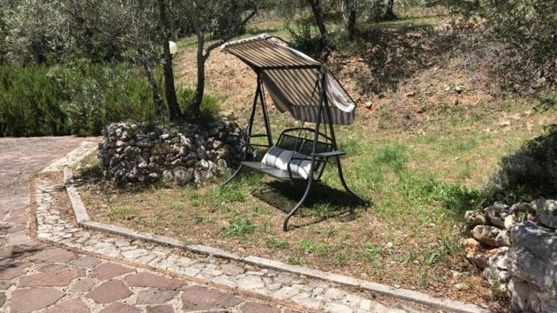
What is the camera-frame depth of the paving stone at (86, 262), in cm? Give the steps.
Opposite edges: (73, 260), (99, 263)
True span across the line of sight: about 25.5 cm
Apparent span = sqrt((99 - 73)^2 + (263 - 260)^2) = 26 px
Focal length: about 470 px
Depth = focal length * true span / apparent span = 470 * 25.5 / 26 = 461.0 cm
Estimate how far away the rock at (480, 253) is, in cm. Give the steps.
Opposite edges: (461, 242), (492, 256)
True span across the line of sight: about 29.9 cm
Apparent span = sqrt((492 - 461)^2 + (256 - 242)^2) = 34 px
Depth = focal length * true span / apparent span = 470 * 29.9 / 34 = 413.3 cm
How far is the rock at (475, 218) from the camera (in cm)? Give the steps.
Opposite edges: (463, 217), (485, 217)
True span across the line of sight: about 20.2 cm
Apparent span = 485 - 463 = 22 px
Depth = focal length * true span / apparent span = 470 * 20.2 / 22 = 431.5 cm
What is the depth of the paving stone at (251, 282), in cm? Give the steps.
Opposite edges: (238, 285), (264, 283)
True span across the line of sight: about 21.8 cm
Apparent span = sqrt((264 - 238)^2 + (285 - 283)^2) = 26 px
Depth = focal length * true span / apparent span = 470 * 21.8 / 26 = 394.1 cm
